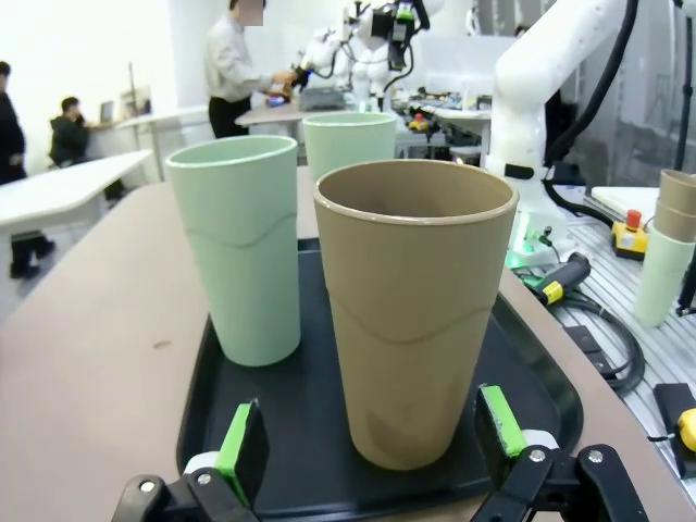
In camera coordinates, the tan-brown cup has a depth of 145 millimeters.
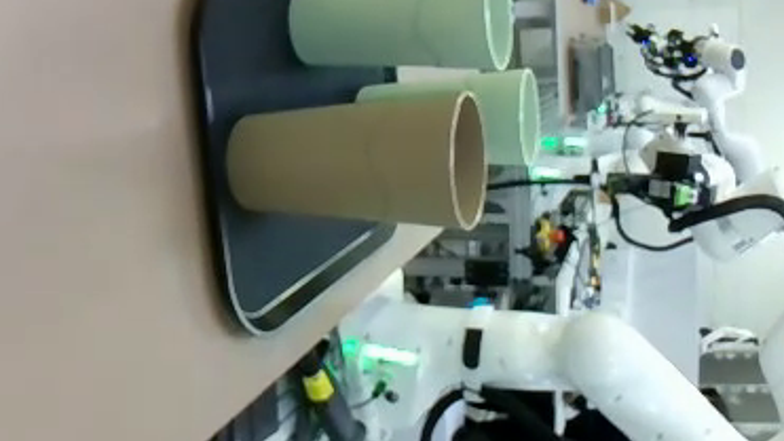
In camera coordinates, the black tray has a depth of 568 millimeters.
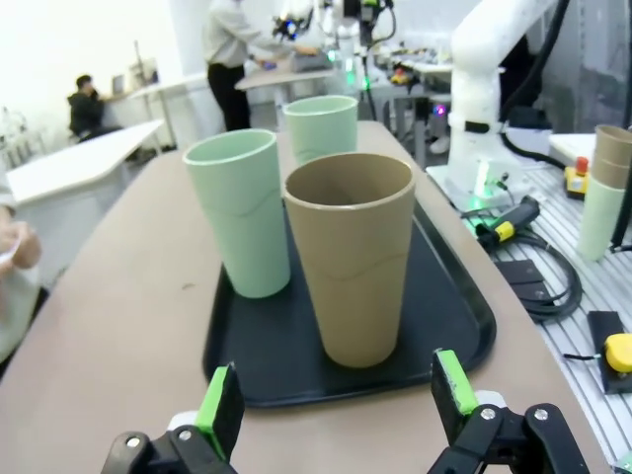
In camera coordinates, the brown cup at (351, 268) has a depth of 218 millimeters.
